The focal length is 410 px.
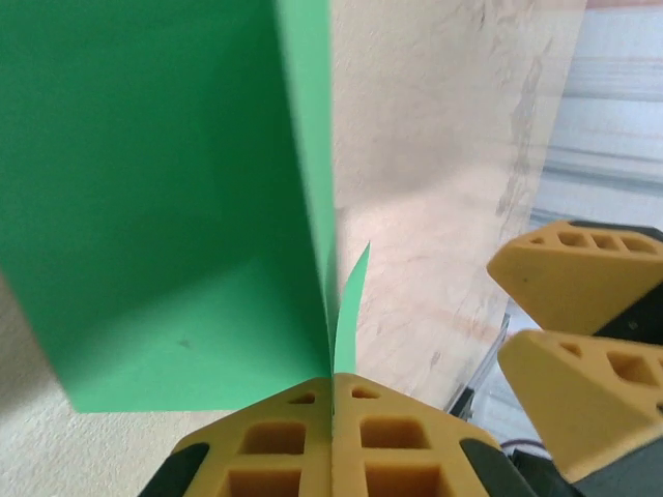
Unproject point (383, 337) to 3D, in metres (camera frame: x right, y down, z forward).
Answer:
(0.032, 0.052, 0.232)

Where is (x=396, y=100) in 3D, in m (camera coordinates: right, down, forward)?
(0.029, -0.061, 0.170)

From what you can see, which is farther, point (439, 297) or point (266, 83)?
point (439, 297)

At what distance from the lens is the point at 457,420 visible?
0.227 feet

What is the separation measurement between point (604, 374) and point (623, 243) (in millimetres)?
74

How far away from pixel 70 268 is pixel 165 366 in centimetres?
3.8

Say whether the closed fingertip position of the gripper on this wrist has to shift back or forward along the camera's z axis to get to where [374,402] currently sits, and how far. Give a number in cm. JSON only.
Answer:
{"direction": "back", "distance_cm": 1.7}

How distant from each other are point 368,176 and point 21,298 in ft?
0.41

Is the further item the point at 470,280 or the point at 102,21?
the point at 470,280

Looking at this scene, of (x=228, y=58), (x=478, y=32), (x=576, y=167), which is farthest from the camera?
(x=576, y=167)

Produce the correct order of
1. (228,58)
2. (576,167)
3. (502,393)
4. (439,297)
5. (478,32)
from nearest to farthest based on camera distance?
(228,58) < (478,32) < (439,297) < (576,167) < (502,393)

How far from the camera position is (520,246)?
15.4 cm

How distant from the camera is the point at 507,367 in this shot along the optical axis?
0.406 ft

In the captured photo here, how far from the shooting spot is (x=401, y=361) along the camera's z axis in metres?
0.27

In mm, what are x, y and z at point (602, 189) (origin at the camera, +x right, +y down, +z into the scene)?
(382, -78, 556)

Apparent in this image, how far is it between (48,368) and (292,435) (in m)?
0.05

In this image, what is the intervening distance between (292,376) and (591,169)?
0.58 metres

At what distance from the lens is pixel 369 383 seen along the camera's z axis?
0.08 metres

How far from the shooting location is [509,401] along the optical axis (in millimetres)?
724

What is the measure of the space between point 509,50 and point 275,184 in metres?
0.25

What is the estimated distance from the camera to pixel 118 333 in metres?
0.09

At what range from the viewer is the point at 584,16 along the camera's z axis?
1.677 feet

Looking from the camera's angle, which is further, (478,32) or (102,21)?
(478,32)

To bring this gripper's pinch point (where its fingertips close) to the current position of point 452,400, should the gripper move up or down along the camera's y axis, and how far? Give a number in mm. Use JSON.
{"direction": "down", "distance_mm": 146}

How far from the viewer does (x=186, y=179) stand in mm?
94

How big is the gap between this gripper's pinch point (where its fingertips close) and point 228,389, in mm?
48

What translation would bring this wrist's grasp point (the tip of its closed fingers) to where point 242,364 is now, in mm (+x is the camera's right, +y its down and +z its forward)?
(-28, 4, 36)
